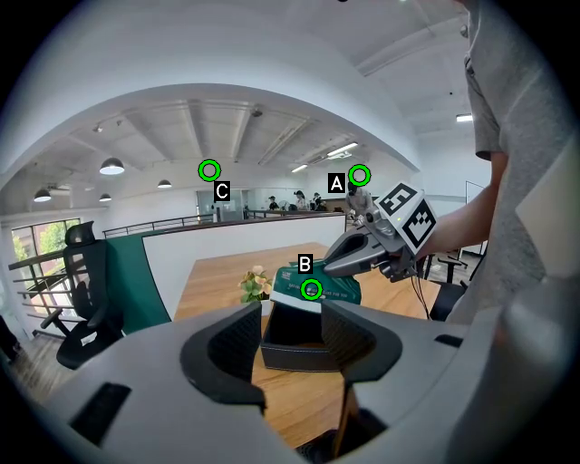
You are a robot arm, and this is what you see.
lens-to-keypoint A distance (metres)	4.54
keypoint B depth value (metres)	0.21
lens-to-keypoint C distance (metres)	5.26
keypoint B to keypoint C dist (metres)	6.79
